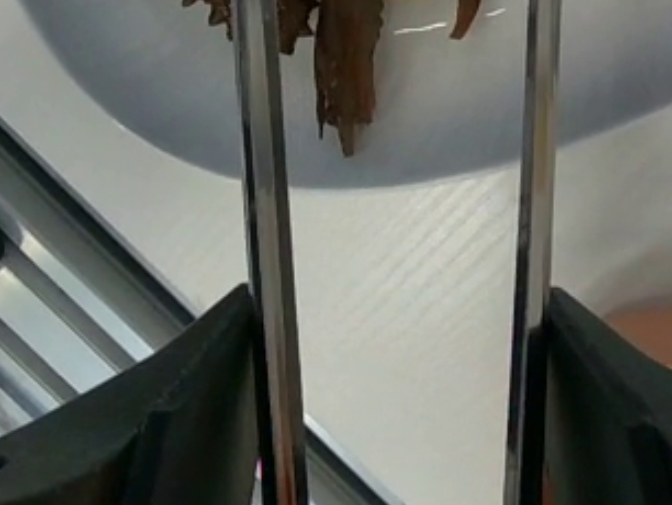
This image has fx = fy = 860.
Measured from the camera, pixel x=58, y=365 is 33 centimetres away.
In camera coordinates, pixel x=36, y=268 has a depth of 32 centimetres.
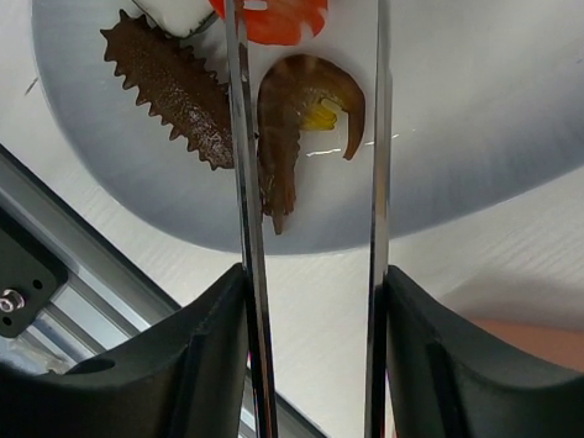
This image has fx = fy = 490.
Measured from the camera, pixel x=319, y=47 is 20 centimetres away.
In camera coordinates, pixel x=224, y=302 has a depth of 11 centimetres.
